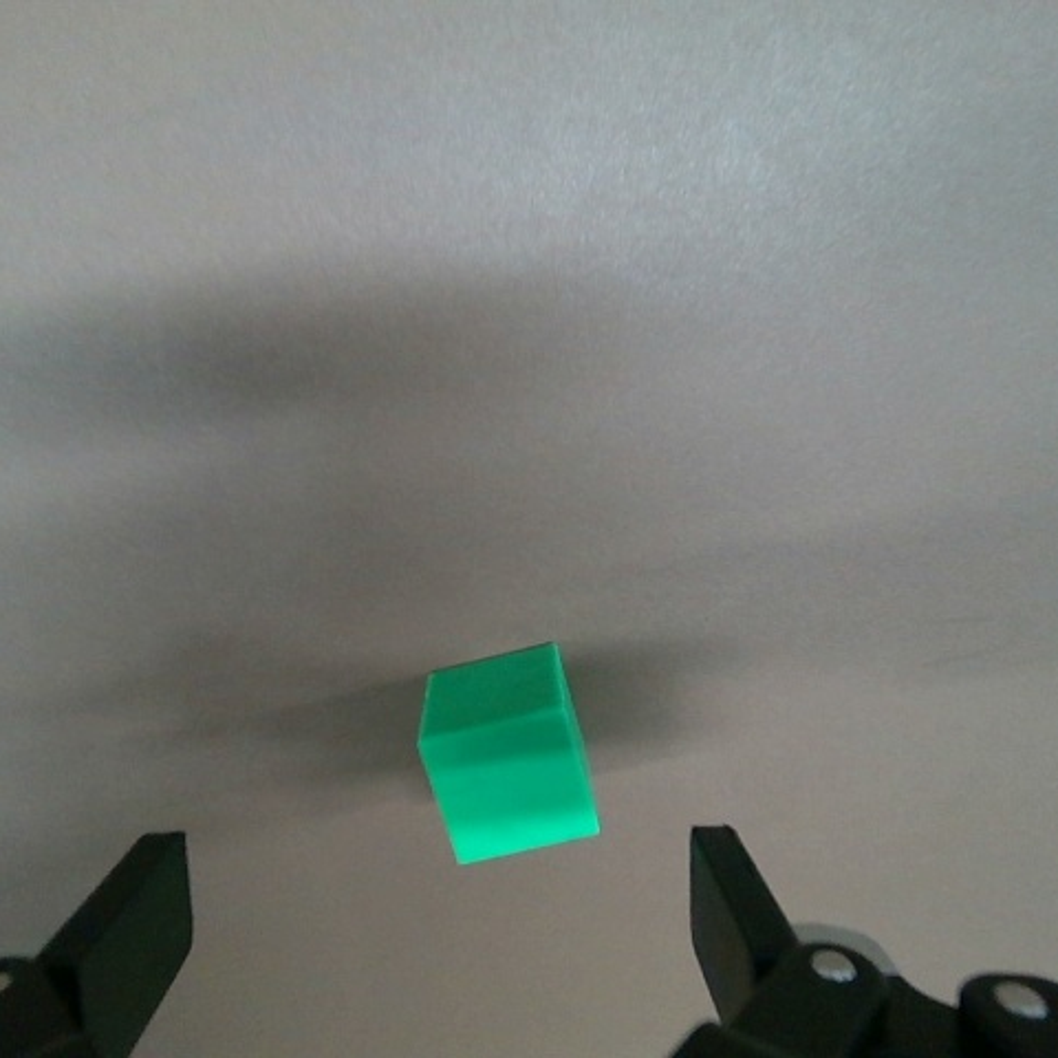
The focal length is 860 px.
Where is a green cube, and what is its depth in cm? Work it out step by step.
Location: (505, 752)
Edges: (480, 659), (527, 852)
Span in the image = √((527 - 480)² + (852 - 659)²) = 199 px
True span ≈ 4.7 cm
Distance = focal length × true span / span in the image = 860 × 4.7 / 199 = 20.3 cm
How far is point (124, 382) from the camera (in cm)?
19.6
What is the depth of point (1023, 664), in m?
0.219
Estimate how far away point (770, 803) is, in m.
0.233
